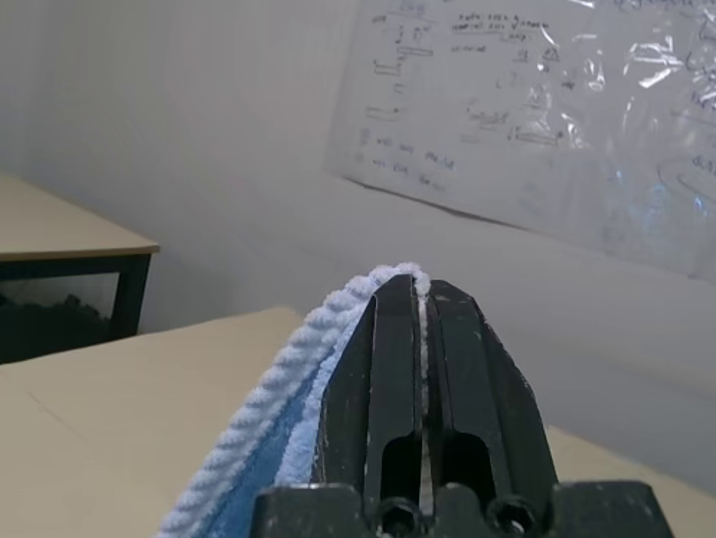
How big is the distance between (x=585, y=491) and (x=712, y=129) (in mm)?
1041

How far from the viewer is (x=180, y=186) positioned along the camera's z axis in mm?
1551

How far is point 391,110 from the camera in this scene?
119.7cm

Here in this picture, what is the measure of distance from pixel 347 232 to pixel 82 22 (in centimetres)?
112.2

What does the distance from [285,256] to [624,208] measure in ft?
2.495

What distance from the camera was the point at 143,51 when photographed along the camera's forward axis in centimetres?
156.4

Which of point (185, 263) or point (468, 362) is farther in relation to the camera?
point (185, 263)

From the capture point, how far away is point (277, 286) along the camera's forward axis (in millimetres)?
1414

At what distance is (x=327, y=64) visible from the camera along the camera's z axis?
4.153ft

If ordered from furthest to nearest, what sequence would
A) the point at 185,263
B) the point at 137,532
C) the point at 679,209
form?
1. the point at 185,263
2. the point at 679,209
3. the point at 137,532

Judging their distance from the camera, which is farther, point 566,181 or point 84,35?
point 84,35

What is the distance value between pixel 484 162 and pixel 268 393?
3.391 feet

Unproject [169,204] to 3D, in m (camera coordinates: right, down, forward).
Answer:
(-0.529, -0.182, 1.583)

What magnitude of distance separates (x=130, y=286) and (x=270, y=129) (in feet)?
1.993

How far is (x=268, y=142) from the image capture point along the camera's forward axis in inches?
54.19

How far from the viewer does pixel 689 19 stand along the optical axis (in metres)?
0.912

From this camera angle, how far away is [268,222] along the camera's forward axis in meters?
1.404

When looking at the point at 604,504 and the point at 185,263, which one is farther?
the point at 185,263

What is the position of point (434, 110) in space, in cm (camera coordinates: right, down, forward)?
(15.5, -32.3, 114.7)

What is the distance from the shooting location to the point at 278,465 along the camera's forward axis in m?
0.137

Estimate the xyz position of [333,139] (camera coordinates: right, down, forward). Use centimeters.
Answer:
(-5.6, -29.4, 127.9)

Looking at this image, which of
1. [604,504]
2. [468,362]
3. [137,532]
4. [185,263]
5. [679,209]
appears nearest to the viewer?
[604,504]

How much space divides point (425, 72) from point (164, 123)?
78.6 cm
